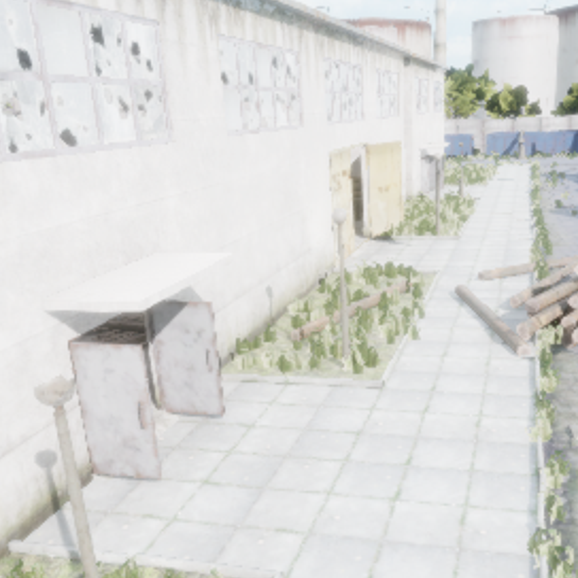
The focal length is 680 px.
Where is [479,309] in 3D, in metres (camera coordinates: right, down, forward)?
(5.04, 0.56, 17.42)

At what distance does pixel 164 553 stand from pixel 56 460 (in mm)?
2356

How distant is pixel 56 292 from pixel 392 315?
9.79 meters

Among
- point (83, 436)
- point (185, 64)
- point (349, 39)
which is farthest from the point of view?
point (349, 39)

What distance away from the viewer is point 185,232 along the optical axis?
13785 millimetres

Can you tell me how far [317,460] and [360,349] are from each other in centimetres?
471

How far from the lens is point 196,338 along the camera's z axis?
12.4 m

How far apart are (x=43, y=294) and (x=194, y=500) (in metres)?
3.63

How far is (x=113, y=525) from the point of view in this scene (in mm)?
9595

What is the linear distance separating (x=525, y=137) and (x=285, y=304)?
5708cm

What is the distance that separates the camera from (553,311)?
15649mm

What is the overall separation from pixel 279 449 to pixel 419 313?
7685 mm

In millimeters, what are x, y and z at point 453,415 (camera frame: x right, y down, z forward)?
(3034, 2330, 12021)

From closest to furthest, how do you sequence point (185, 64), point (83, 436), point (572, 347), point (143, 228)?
point (83, 436), point (143, 228), point (185, 64), point (572, 347)

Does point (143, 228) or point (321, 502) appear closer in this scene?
point (321, 502)

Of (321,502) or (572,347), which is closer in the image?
(321,502)

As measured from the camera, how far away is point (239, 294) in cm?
1623

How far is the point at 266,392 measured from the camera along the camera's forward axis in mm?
13821

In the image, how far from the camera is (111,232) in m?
11.4

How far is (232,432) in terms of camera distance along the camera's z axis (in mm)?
12149

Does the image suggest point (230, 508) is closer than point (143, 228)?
Yes

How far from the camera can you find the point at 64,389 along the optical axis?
5882mm

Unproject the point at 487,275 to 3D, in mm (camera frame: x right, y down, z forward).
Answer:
(6369, -396, 21108)
